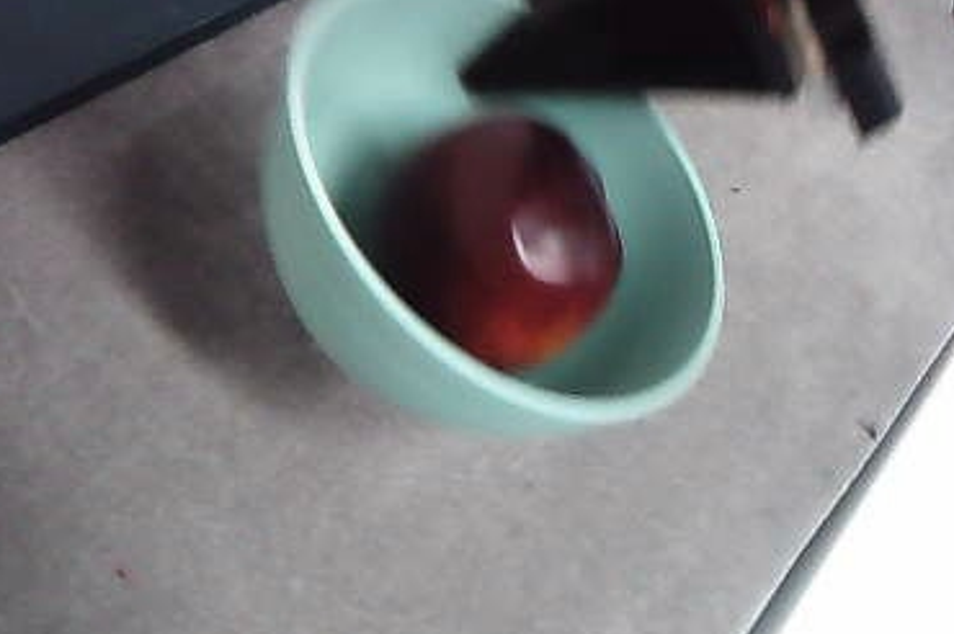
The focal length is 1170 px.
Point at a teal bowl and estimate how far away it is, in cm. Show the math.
Position in the image: (388, 34)
Edge pixels: (289, 51), (675, 398)
Size in the image = √((675 − 289)² + (398 − 51)²) = 519 px
Real size ≈ 12.3 cm
Distance = focal length × real size / size in the image = 1170 × 12.3 / 519 = 27.7 cm
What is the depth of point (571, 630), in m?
0.355
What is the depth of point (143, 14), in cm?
35.1
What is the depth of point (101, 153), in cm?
33.4
